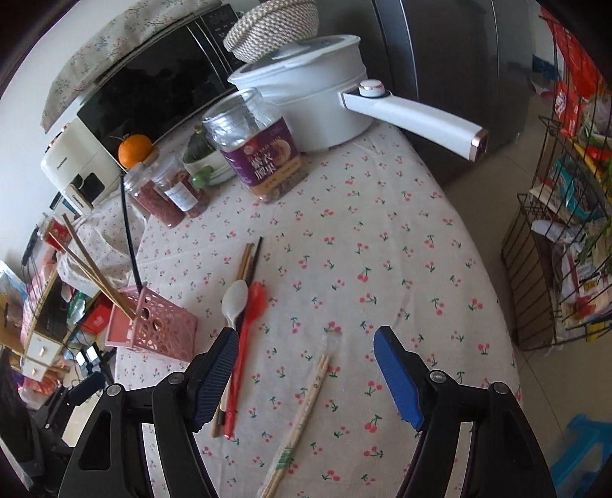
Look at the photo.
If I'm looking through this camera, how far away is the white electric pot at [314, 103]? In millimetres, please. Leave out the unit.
277
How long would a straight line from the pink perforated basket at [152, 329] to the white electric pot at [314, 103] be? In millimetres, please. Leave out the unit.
360
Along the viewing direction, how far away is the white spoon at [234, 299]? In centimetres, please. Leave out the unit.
26.6
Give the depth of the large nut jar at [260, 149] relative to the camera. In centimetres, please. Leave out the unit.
27.7
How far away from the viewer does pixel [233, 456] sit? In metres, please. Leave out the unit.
0.189
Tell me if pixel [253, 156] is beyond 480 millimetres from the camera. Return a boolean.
false
